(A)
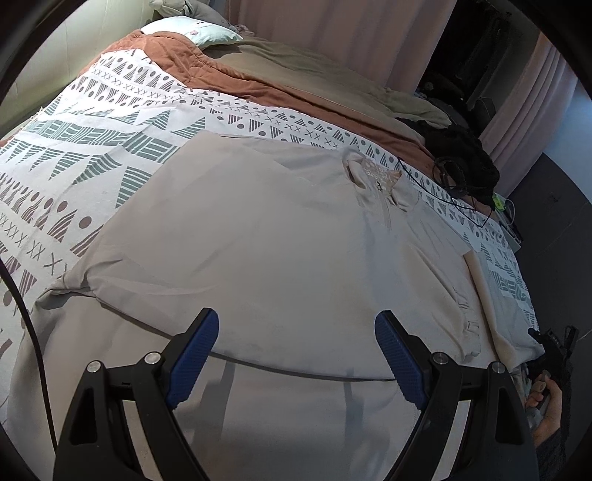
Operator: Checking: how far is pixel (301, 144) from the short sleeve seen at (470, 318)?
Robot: I'd say 15.4 inches.
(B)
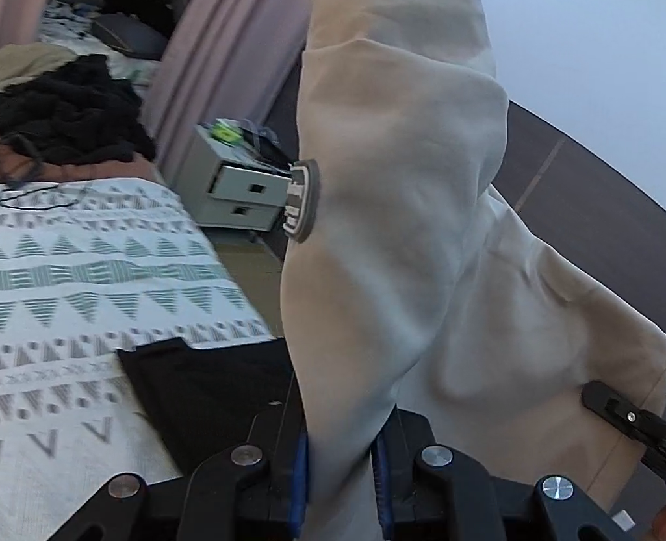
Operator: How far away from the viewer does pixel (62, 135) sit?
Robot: Roughly 30.5 inches from the viewpoint.
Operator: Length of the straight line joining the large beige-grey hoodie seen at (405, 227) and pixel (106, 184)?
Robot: roughly 37.9 inches
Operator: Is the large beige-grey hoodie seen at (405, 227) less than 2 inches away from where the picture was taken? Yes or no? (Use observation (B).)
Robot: No.
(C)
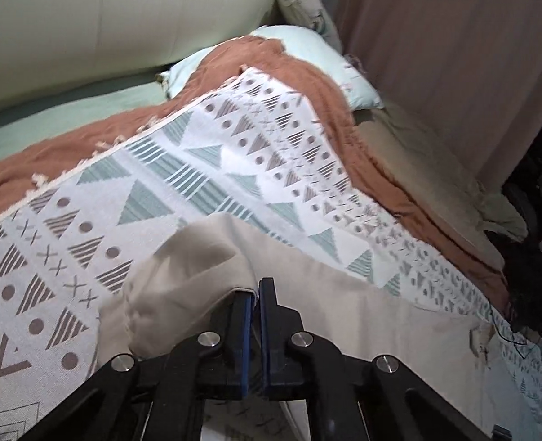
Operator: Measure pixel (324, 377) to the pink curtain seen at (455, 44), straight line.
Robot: roughly 59.0 inches
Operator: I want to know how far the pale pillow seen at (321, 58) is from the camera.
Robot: Somewhere near 25.4 inches.
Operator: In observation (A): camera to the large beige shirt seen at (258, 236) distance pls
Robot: Somewhere near 8.6 inches.
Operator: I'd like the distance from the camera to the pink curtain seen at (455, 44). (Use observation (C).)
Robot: Around 35.6 inches.
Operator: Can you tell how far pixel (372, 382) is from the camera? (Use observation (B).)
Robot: About 3.2 inches.
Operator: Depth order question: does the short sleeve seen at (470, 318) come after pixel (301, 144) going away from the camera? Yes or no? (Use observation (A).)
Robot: No.
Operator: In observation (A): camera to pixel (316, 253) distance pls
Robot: 9.1 inches, roughly.
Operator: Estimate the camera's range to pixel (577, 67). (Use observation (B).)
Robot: Roughly 41.8 inches from the viewpoint.
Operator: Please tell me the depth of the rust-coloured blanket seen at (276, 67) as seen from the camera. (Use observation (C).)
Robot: The rust-coloured blanket seen at (276, 67) sits about 21.7 inches away.
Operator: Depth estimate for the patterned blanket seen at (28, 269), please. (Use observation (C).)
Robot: Estimated at 7.2 inches.
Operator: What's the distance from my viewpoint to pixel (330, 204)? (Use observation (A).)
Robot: Its depth is about 11.6 inches.
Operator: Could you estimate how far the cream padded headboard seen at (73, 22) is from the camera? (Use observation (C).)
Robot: Somewhere near 10.0 inches.
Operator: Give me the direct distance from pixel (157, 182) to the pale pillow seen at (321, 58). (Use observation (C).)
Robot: About 22.4 inches, straight-line.
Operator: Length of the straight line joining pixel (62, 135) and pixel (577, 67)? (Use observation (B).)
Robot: Roughly 61.7 inches in a straight line.
